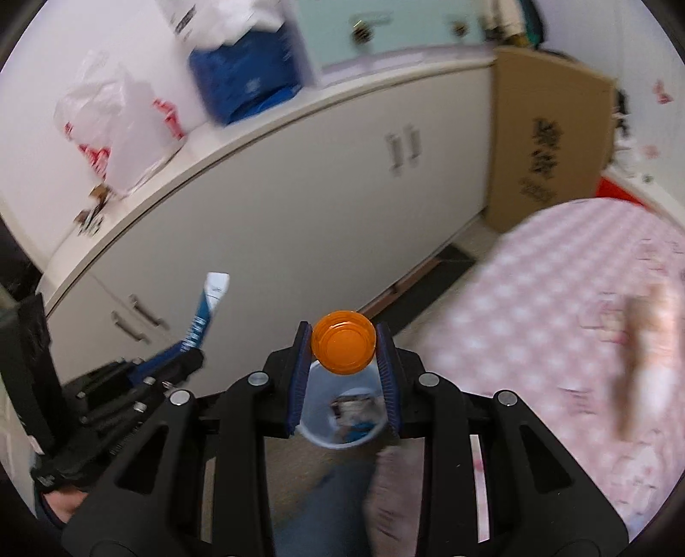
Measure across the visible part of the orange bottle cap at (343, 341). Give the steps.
Real size ≈ 3.0 cm
Edge pixels: (343, 310), (343, 375)
Apparent size = 375 − 310 = 65 px
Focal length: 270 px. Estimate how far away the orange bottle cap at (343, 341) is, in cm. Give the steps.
Distance = focal length × real size / apparent size = 270 × 3.0 / 65 = 12.5 cm
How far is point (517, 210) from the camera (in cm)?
92.6
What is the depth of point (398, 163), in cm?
65.9
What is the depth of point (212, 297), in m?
0.196
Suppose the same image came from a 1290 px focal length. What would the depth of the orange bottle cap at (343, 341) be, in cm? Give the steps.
Distance = focal length × real size / apparent size = 1290 × 3.0 / 65 = 59.5 cm
